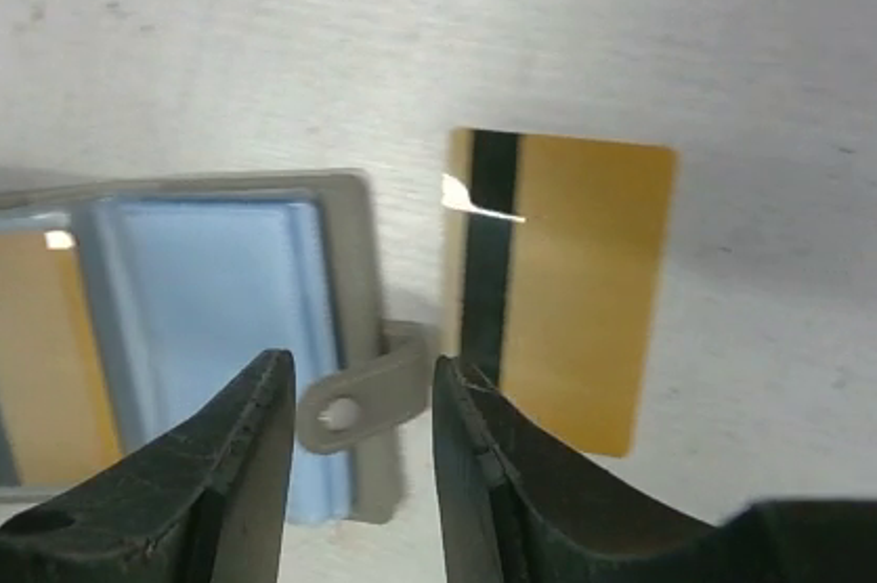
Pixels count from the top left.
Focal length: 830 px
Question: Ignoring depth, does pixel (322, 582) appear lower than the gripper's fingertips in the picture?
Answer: Yes.

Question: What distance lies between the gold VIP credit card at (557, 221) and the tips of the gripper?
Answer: The gold VIP credit card at (557, 221) sits 3.0 inches from the gripper's fingertips.

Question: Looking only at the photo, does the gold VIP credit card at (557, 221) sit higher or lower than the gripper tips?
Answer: In the photo, the gold VIP credit card at (557, 221) appears higher than the gripper tips.

